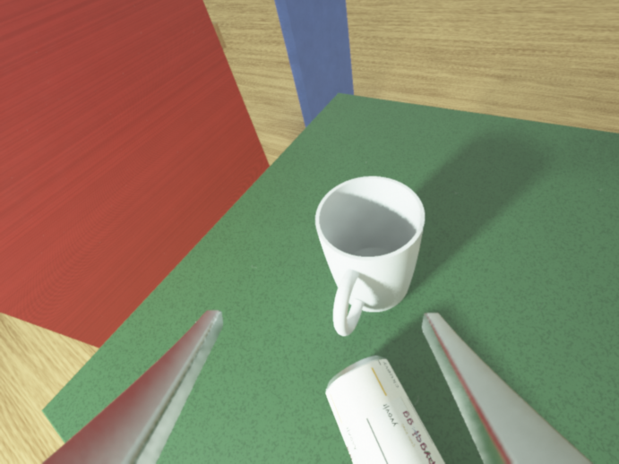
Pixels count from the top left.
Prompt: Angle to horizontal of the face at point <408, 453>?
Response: roughly 17 degrees

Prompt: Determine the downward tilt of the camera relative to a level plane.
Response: roughly 52 degrees

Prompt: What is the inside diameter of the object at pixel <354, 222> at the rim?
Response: roughly 7.7cm

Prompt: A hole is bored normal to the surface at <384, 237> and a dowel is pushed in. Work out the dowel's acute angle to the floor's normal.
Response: roughly 86 degrees

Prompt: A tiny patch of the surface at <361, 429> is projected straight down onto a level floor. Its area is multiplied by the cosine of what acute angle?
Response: roughly 28 degrees

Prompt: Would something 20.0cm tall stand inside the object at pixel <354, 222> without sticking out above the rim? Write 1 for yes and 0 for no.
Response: 0

